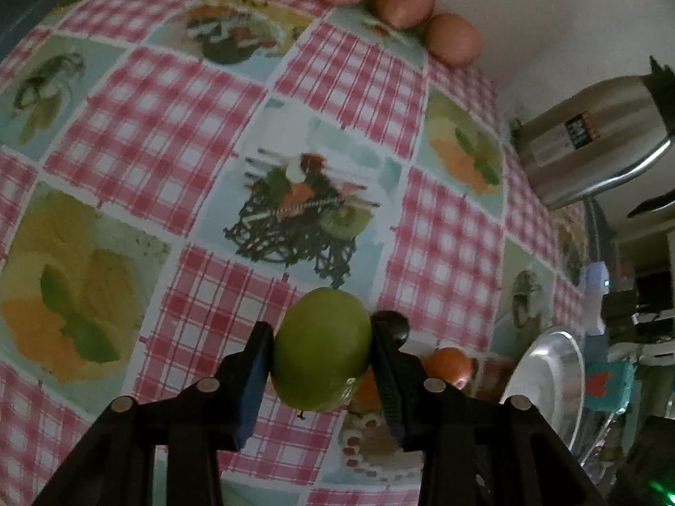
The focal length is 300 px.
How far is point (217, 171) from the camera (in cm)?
17.0
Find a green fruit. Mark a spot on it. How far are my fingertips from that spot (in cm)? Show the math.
Where the fingertips would meet: at (316, 328), depth ≈ 13.1 cm
Green fruit: at (324, 334), depth ≈ 9.9 cm
Ahead = object depth - fingertip depth = 9.9 - 13.1 = -3.2 cm
Right of the fingertips ≈ 0.3 cm
Down from the fingertips ≈ -0.6 cm
Straight-line distance = √(ahead² + right² + down²) = √((-3.2)² + 0.3² + (-0.6)²) = 3.3 cm
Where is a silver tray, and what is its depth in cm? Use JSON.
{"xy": [549, 374], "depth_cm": 24.6}
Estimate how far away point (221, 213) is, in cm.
16.7
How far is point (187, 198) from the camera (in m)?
0.161
